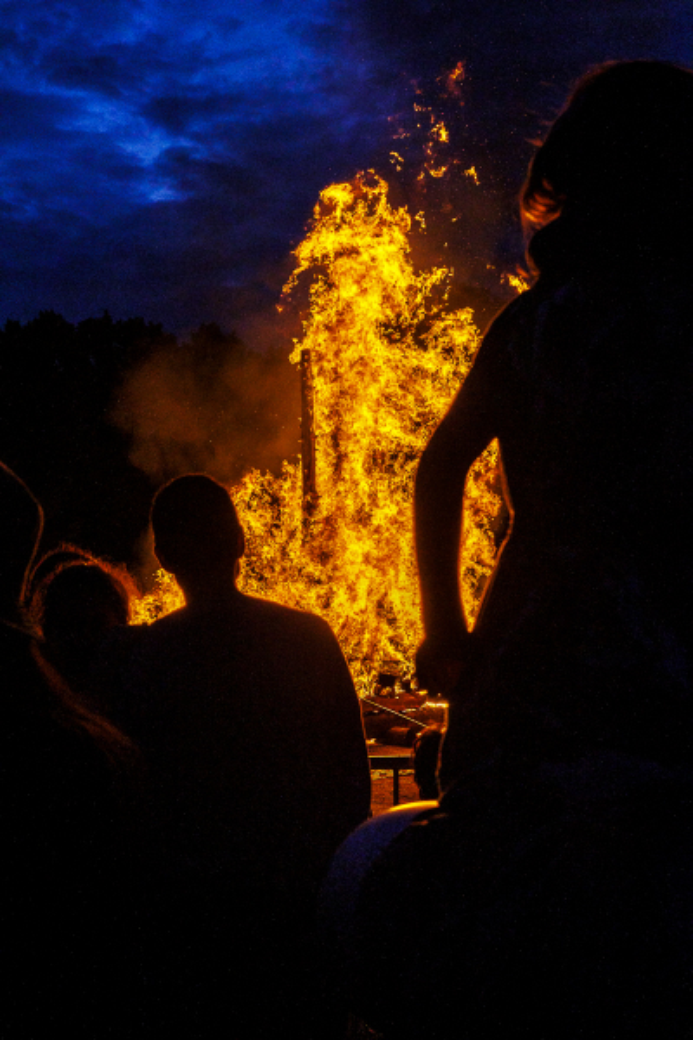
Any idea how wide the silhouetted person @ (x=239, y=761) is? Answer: 44.4 cm.
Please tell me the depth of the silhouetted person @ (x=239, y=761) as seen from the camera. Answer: 218.5 cm.
